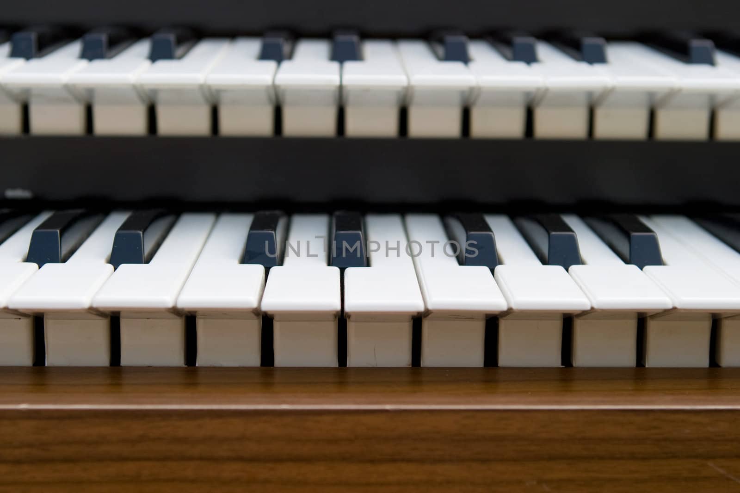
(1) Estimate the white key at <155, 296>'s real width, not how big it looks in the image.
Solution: 0.026 m
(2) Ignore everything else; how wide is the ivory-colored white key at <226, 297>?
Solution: 0.025 m
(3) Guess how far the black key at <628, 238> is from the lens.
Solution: 0.384 m
